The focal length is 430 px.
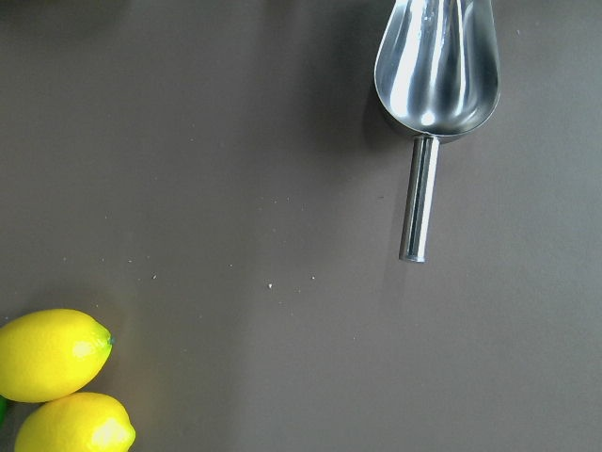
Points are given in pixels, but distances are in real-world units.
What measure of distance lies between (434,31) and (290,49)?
0.12 meters

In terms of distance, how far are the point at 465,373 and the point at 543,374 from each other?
0.221 ft

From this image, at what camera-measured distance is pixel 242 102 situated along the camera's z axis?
370 mm

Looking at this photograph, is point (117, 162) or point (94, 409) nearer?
point (94, 409)

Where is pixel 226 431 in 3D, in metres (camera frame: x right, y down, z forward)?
(-0.064, 0.175, 0.367)

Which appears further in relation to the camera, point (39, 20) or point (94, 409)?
point (39, 20)

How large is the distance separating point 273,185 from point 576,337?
11.44 inches

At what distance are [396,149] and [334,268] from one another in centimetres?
11.5

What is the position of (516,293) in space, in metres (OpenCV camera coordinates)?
(0.183, 0.059, 0.372)

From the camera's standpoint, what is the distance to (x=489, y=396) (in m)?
0.37

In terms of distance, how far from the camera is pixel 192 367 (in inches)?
14.47

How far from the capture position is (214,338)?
0.37 m

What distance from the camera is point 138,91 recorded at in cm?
36.9

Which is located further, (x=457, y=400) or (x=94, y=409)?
(x=457, y=400)

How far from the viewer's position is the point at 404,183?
0.37 m

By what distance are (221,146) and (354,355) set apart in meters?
0.21

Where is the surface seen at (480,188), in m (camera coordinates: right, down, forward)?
(0.152, -0.031, 0.372)

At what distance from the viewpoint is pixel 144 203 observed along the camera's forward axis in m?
0.37

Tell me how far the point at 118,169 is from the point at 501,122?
330mm

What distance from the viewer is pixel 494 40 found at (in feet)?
1.13

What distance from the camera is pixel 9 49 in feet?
1.21
